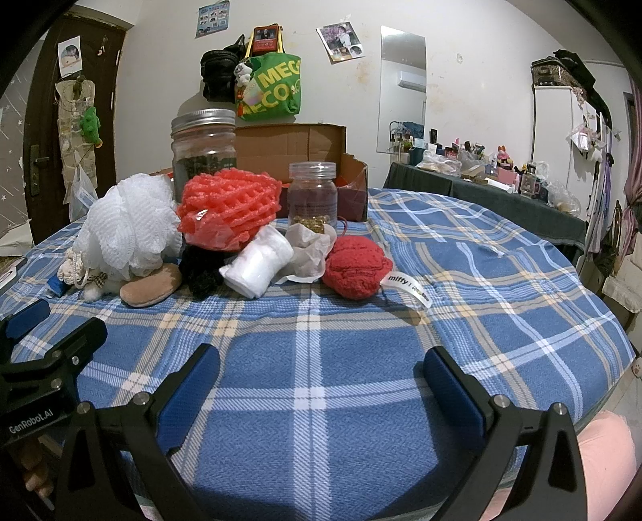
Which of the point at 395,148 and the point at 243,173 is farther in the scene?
the point at 395,148

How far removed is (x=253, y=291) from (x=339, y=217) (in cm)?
17.8

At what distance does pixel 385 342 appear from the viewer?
122 mm

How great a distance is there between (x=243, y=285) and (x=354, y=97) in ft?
4.646

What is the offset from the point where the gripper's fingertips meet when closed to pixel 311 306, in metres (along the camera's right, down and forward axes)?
(-0.007, -0.020, 0.017)

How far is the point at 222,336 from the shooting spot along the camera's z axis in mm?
122

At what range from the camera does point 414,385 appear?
97 millimetres

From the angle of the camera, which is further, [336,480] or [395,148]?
[395,148]

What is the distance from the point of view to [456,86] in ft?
3.380

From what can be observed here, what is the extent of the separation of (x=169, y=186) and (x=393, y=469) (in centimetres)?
22.7

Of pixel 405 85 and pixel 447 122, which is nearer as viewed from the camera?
pixel 405 85

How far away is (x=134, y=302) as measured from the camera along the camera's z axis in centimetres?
13.4

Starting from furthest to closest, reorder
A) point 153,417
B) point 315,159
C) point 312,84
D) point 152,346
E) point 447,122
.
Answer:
point 447,122, point 312,84, point 315,159, point 152,346, point 153,417

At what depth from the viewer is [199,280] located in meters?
0.149

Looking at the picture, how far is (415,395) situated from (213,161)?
0.656ft

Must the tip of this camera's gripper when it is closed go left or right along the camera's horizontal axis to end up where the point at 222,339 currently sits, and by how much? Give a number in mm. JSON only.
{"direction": "left", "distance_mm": 53}

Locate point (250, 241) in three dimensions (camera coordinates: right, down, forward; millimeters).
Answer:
(-47, -24, 157)

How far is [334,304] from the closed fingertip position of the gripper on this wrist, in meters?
0.030

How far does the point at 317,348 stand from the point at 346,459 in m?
0.058

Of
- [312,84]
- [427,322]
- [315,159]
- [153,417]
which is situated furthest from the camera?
[312,84]

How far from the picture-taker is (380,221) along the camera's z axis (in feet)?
0.968

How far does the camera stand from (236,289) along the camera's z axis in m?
0.150

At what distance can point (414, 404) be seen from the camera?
0.289ft

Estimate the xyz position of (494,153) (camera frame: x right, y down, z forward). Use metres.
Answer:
(1.222, -0.884, 1.252)

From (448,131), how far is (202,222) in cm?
164.7

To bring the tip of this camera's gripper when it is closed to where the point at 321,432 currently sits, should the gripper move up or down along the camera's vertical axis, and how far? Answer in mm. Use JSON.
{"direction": "down", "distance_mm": 21}

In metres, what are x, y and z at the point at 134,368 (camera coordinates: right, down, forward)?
(-0.096, 0.047, 0.093)
